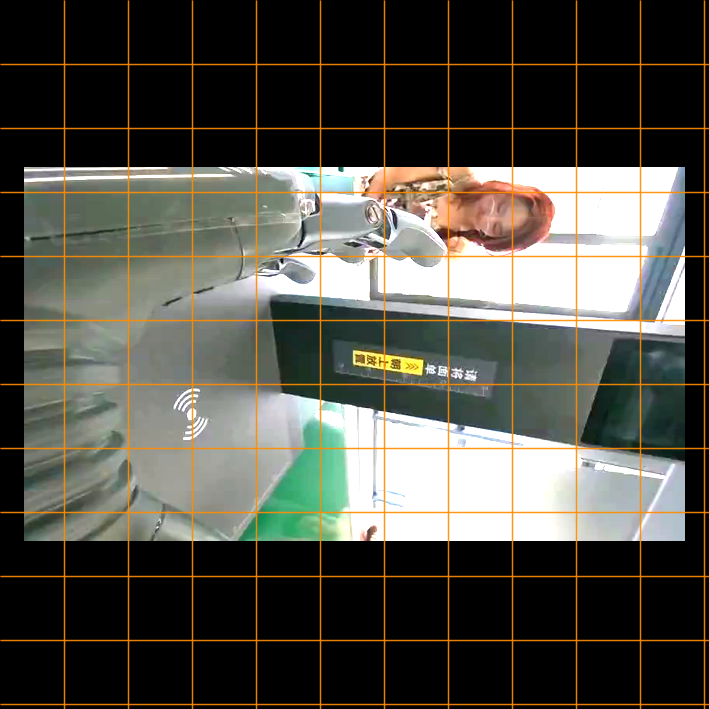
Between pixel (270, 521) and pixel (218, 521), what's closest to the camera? Pixel (218, 521).
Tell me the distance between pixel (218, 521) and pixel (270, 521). 13.7 cm.
